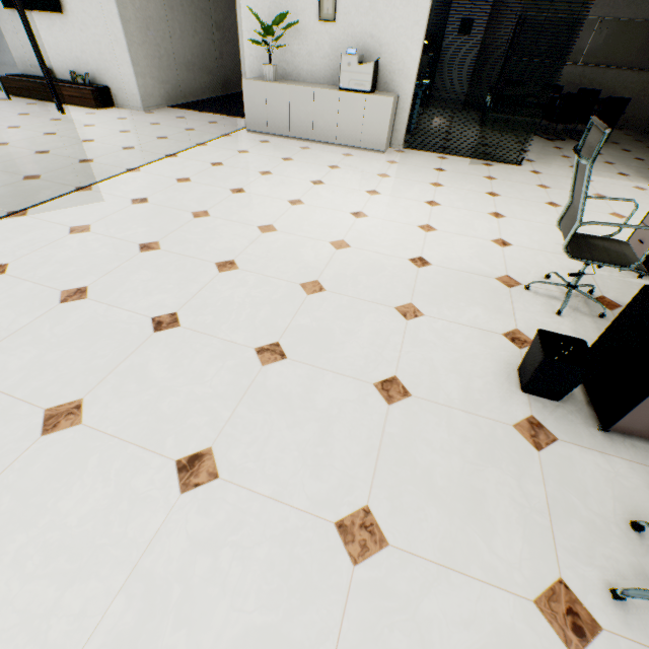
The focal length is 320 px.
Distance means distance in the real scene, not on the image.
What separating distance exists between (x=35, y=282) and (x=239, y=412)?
6.35ft

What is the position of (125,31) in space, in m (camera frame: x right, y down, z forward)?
(-3.69, -5.42, 6.02)

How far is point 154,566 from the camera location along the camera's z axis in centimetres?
117

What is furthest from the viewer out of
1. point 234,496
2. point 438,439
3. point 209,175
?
point 209,175

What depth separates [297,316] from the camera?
2244 mm

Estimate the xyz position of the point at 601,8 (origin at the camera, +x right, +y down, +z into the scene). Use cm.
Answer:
(678, -772, 793)

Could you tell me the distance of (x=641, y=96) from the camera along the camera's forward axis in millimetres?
8633

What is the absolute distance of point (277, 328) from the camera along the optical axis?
7.05ft

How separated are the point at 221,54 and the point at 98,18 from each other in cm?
330

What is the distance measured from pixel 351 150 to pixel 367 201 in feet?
7.40

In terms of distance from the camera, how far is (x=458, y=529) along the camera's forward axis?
4.34ft

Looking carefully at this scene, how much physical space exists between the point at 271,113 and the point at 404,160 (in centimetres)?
249

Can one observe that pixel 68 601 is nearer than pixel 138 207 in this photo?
Yes

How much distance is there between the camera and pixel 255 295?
2.39 m

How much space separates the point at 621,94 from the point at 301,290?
38.9ft

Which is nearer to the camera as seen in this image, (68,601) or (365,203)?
(68,601)

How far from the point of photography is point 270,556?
1.22 metres

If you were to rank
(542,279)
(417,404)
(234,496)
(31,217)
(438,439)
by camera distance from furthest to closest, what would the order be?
(31,217) > (542,279) > (417,404) > (438,439) > (234,496)

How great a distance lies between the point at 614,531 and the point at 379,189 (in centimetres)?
395

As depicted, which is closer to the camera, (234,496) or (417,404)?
(234,496)

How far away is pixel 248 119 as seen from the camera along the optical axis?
5.88 m

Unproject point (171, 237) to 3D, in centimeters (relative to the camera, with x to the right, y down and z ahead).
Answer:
(-139, -79, 295)

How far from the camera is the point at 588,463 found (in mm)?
1575
